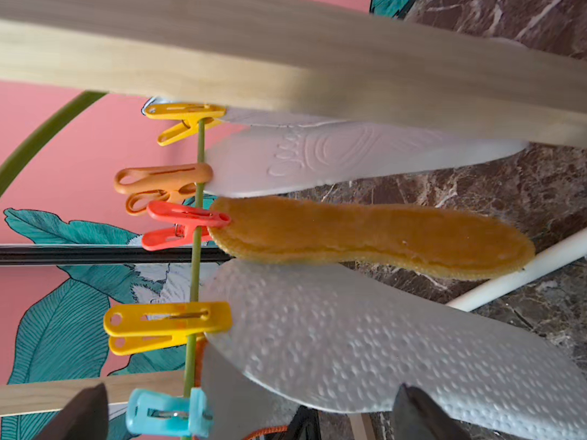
1. Say how the jaws should travel, in their own frame, to arrive at the blue clip at (168, 413). [centimeters] Answer in a sentence.
Measured from the fingertips in the gripper frame, the blue clip at (168, 413) lies 3 cm left, 6 cm down and 4 cm forward.
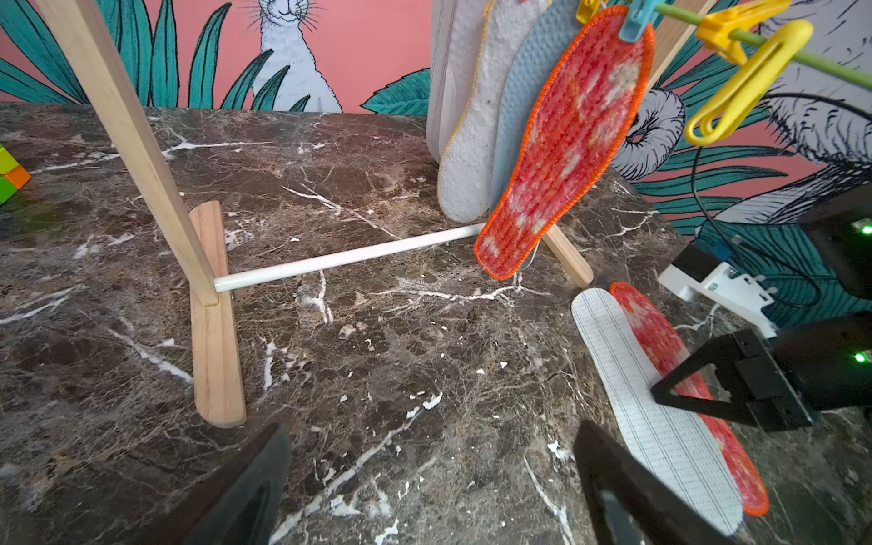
2. Say how the jaws should travel, in their own frame, to arrive at the blue-grey insole at (516, 109). [centimeters] Answer in a sentence.
Measured from the fingertips in the gripper frame, the blue-grey insole at (516, 109) lies 8 cm right, 8 cm up and 25 cm forward.
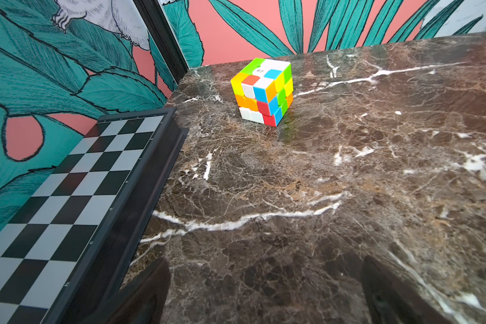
3. Say how the jaws should travel, in their own frame, to arrive at the colourful cube at (262, 92). [centimeters] Answer in a sentence.
Measured from the fingertips in the gripper frame, the colourful cube at (262, 92) lies 0 cm left, 5 cm up and 17 cm forward.
